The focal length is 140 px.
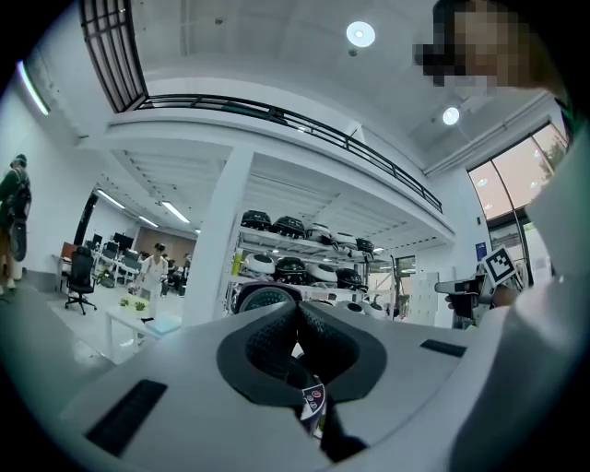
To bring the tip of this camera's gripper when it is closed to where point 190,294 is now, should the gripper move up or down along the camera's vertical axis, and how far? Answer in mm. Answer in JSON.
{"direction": "down", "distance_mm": 374}

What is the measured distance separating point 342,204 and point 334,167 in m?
0.81

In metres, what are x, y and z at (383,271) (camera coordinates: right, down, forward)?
(3.759, 1.565, 5.323)

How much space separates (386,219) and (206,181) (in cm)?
382.9

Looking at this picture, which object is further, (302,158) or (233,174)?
(302,158)

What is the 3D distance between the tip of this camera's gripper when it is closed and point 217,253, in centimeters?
103.5

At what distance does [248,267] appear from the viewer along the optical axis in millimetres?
1173

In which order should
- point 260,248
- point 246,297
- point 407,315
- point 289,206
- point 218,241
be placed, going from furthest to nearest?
1. point 407,315
2. point 289,206
3. point 260,248
4. point 218,241
5. point 246,297

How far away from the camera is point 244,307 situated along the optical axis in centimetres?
48.2

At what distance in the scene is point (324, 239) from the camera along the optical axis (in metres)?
1.36

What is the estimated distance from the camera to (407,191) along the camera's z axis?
1.93 metres

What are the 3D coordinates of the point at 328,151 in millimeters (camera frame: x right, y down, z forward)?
(398, -994, 1499)

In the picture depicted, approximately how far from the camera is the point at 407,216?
2.07 m

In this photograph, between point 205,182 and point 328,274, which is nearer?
point 328,274

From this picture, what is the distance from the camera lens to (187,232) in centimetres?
546.7

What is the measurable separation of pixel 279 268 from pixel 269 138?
140.7cm

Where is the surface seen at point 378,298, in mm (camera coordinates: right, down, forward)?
(3112, 2369, 4528)

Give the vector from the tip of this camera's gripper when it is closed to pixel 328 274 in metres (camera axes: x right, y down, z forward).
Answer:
(0.324, 0.336, 1.228)

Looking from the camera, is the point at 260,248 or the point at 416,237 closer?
the point at 260,248

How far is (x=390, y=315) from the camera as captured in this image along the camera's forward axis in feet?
4.85

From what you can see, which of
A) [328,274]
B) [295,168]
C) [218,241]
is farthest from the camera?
[295,168]

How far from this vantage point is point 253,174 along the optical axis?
79.46 inches

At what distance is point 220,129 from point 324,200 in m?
1.96

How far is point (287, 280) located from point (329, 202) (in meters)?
1.84

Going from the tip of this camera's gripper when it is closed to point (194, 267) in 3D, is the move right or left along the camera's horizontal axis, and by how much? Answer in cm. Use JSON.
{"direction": "left", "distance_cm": 73.6}

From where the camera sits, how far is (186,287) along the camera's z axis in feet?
2.71

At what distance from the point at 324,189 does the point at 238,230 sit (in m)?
1.59
